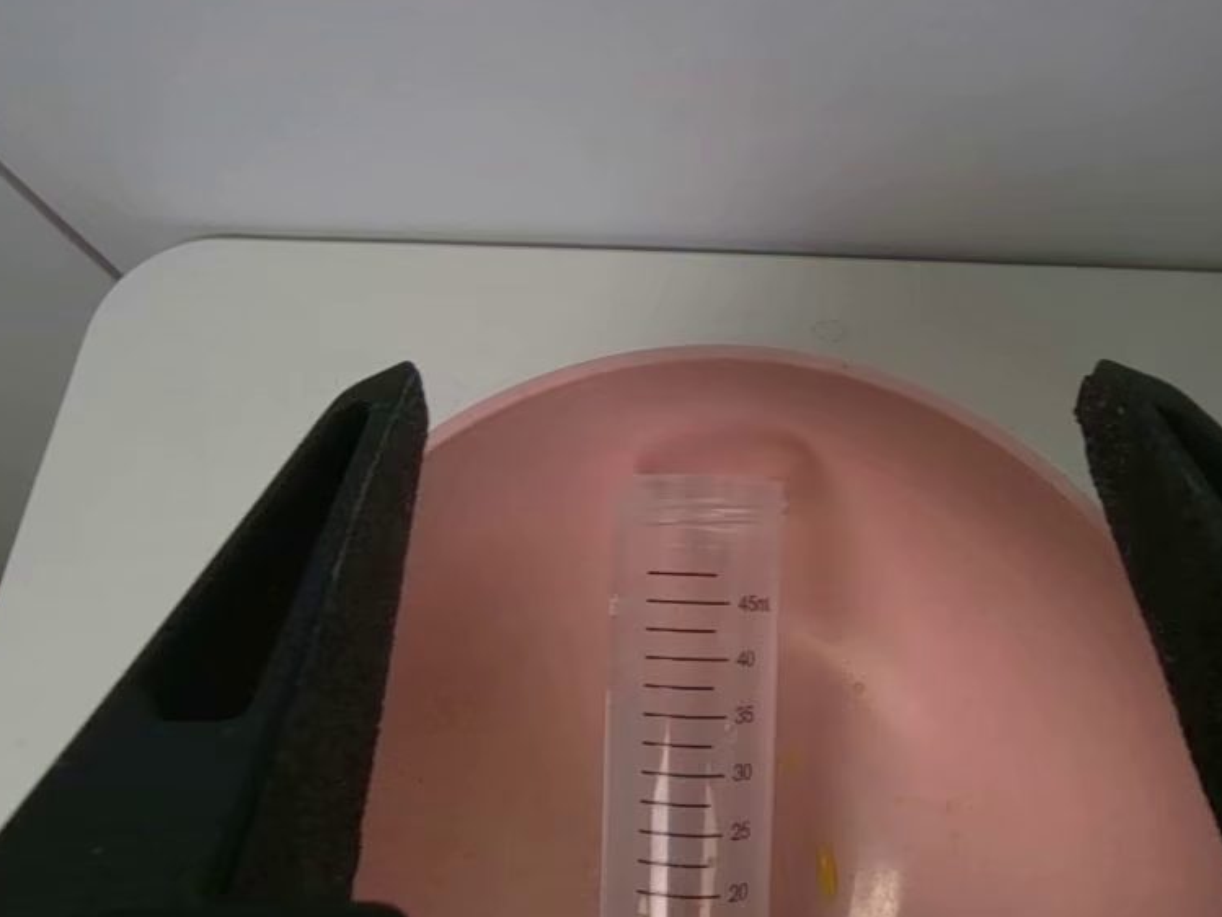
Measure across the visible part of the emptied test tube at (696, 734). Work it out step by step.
Real size ≈ 2.9 cm
Edge pixels: (607, 732), (773, 737)
Size in pixels = √((773 - 607)² + (737 - 732)²) = 166 px
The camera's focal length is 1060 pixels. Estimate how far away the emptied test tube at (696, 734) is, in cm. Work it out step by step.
Distance = focal length · real size / size in pixels = 1060 · 2.9 / 166 = 18.5 cm
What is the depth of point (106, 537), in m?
0.255
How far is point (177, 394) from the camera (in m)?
0.267
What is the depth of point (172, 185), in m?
0.260
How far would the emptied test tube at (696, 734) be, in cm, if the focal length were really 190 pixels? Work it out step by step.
Distance = focal length · real size / size in pixels = 190 · 2.9 / 166 = 3.3 cm
